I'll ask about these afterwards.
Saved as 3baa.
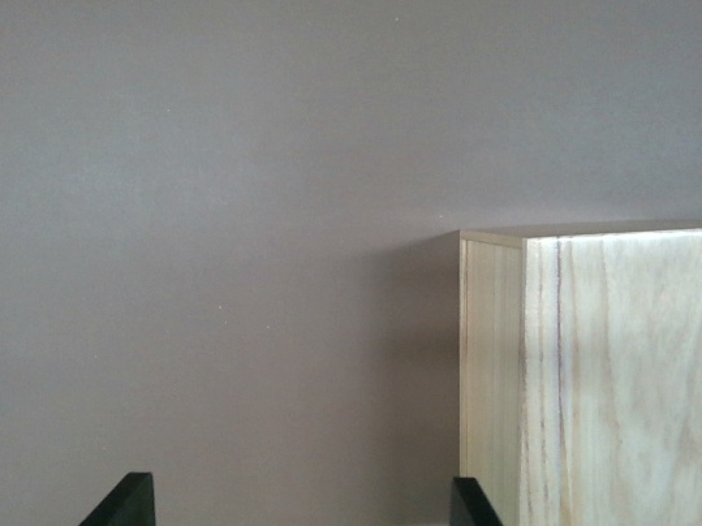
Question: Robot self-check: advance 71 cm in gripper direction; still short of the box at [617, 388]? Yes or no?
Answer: No.

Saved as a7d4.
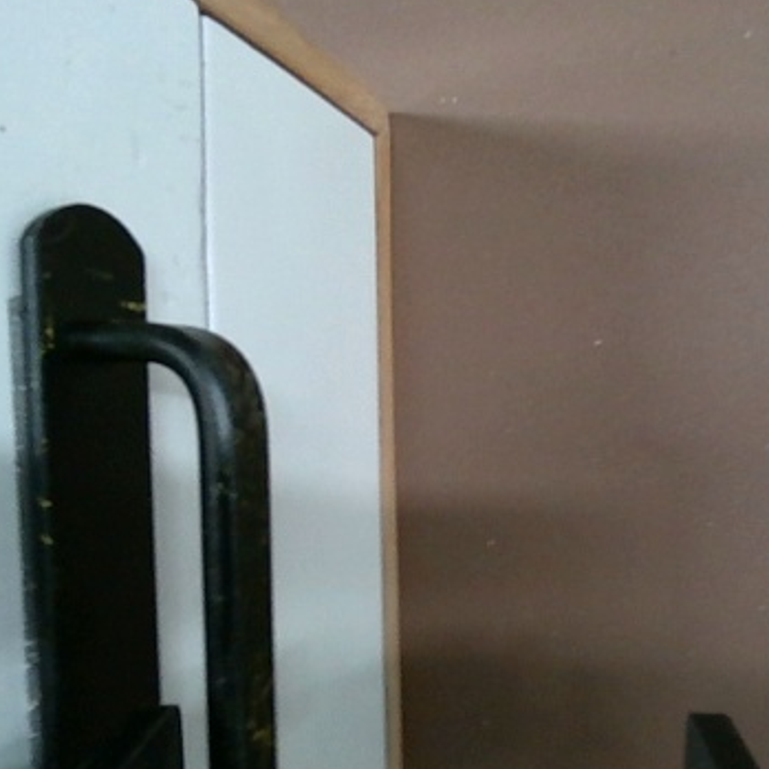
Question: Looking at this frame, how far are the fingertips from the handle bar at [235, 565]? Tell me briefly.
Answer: The handle bar at [235, 565] is 5.8 cm away.

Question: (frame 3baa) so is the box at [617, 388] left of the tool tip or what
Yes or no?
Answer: No.

